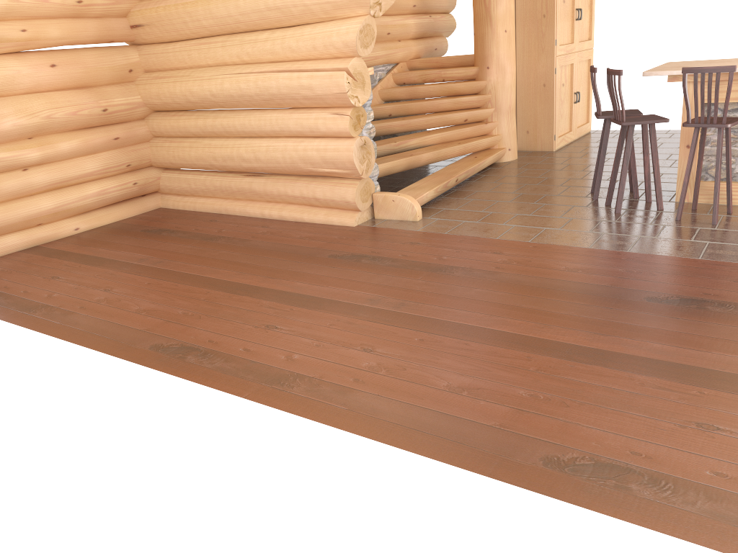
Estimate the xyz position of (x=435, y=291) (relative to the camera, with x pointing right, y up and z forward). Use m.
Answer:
(0.49, -0.11, 4.68)

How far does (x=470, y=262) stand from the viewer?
17.0 ft

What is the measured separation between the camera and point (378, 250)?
18.7 ft

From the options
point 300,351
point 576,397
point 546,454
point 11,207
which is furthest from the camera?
point 11,207

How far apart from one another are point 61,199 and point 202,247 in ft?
6.59

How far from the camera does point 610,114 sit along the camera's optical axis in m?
6.40

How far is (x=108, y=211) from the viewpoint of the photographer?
25.1 feet

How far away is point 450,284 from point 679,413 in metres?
2.07

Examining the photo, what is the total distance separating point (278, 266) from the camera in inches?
218

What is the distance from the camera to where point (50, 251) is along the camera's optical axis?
6.66 metres

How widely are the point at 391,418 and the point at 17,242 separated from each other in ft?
17.6

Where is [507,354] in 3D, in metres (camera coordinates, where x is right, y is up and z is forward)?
(0.80, -0.45, 3.68)

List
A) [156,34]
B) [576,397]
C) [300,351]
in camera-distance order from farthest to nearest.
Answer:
[156,34] → [300,351] → [576,397]

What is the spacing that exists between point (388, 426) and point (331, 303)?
1670mm

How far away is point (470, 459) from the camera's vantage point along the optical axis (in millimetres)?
2813

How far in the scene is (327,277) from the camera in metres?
5.17

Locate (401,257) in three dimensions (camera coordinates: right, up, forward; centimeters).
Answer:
(27, 16, 547)

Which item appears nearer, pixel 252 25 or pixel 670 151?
pixel 252 25

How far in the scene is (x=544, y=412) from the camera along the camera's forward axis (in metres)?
3.09

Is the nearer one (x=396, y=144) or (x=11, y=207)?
(x=11, y=207)

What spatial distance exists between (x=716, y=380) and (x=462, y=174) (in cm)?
473

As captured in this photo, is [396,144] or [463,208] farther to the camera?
[396,144]

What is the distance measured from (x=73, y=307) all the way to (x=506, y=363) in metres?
3.44
